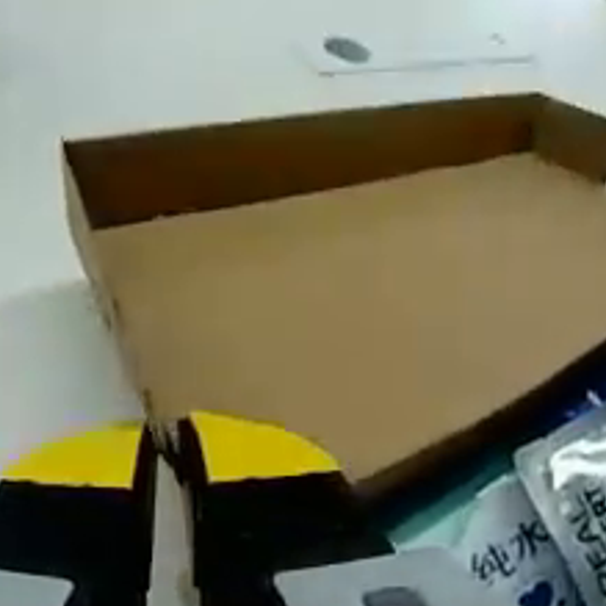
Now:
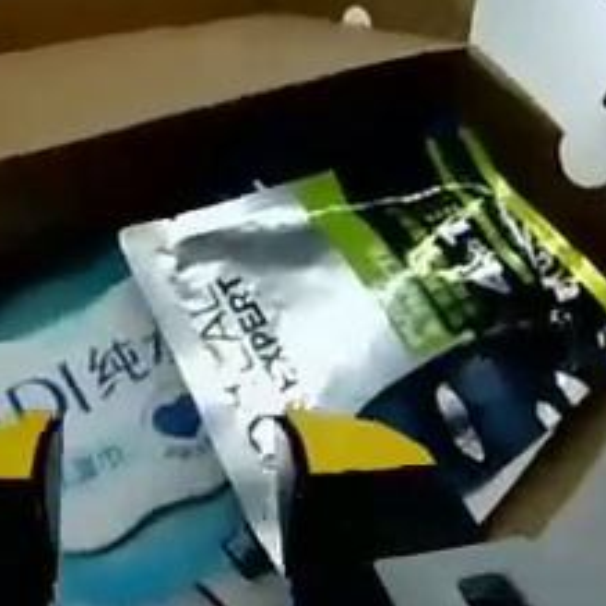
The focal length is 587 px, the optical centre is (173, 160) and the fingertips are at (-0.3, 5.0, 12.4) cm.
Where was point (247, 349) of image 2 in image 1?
out of view
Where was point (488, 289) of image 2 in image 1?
out of view
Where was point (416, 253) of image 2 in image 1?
out of view
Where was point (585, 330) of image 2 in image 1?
out of view
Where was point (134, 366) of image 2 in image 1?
[505, 565]
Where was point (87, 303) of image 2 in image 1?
[466, 510]
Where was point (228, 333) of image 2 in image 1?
[593, 533]
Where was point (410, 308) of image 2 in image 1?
out of view
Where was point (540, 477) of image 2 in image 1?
out of view
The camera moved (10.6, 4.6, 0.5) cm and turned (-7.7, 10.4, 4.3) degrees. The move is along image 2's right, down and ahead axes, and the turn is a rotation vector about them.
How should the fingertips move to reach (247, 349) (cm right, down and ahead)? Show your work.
Match in image 1: out of view, so can't triangulate
Depth ≈ 15.4 cm
Right of the camera ≈ 2.0 cm
Down from the camera ≈ 5.2 cm
From the fingertips = (right, down, depth) - fingertips = (2.0, 5.2, 15.4) - (-0.3, 5.0, 12.4) = (2.3, 0.2, 3.0) cm
Between the fingers? no
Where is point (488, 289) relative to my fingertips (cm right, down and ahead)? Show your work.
Match in image 1: out of view, so can't triangulate
Depth ≈ 17.6 cm
Right of the camera ≈ 10.7 cm
Down from the camera ≈ 4.4 cm
From the fingertips = (right, down, depth) - fingertips = (10.7, 4.4, 17.6) - (-0.3, 5.0, 12.4) = (11.0, -0.6, 5.2) cm
Between the fingers? no
